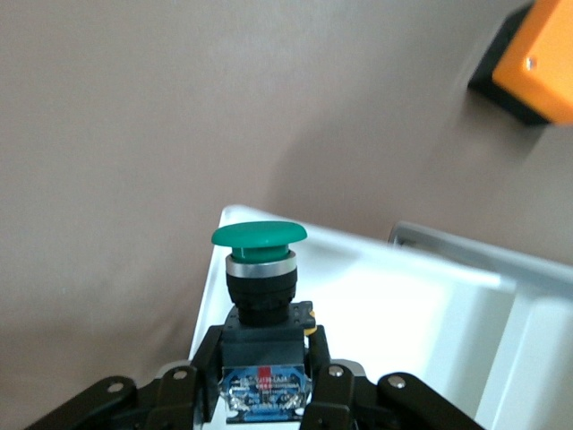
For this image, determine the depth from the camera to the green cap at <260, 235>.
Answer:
The green cap at <260, 235> has a depth from the camera of 13.3 cm.
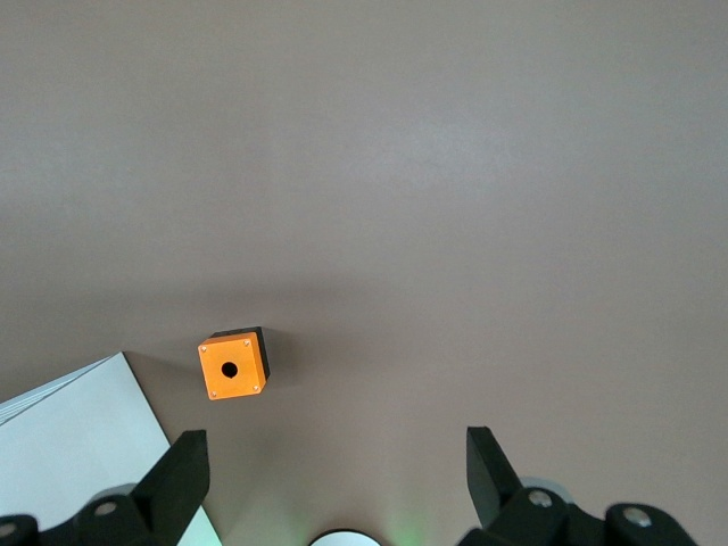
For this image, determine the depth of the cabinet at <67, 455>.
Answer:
The cabinet at <67, 455> has a depth from the camera of 47.3 cm.
